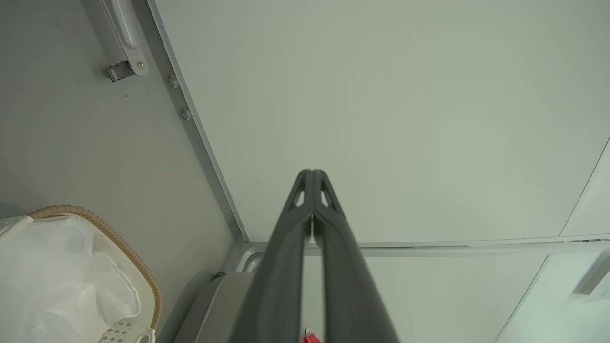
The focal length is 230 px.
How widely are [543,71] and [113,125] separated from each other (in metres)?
0.965

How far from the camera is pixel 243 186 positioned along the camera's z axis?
79.8cm

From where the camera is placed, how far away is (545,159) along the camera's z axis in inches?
23.44

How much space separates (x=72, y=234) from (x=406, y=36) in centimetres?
70.4

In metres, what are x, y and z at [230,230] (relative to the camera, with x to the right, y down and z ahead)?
(-0.319, 0.285, 0.964)

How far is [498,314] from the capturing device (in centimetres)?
99.7

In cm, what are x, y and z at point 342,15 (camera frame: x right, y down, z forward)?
(7.9, -32.4, 50.2)

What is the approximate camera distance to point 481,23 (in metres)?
0.463

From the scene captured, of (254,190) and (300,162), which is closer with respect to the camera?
(300,162)

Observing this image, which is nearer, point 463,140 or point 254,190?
point 463,140

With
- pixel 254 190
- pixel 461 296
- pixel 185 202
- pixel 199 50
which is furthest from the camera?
pixel 461 296

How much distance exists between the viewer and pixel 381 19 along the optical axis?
49.4 centimetres

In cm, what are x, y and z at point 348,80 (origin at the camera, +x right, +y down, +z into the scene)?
(10.4, -20.5, 57.5)

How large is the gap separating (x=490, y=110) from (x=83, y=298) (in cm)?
92.7

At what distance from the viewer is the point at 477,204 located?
0.710m

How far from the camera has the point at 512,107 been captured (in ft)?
1.769

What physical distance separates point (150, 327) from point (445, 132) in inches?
30.52

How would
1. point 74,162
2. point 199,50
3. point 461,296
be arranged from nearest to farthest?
1. point 74,162
2. point 199,50
3. point 461,296

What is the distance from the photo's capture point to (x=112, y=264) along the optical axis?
37.3 cm

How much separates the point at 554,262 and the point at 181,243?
1.279 m

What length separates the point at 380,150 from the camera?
666mm

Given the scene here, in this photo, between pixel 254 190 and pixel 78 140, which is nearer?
pixel 78 140

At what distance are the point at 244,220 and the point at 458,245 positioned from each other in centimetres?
80.1
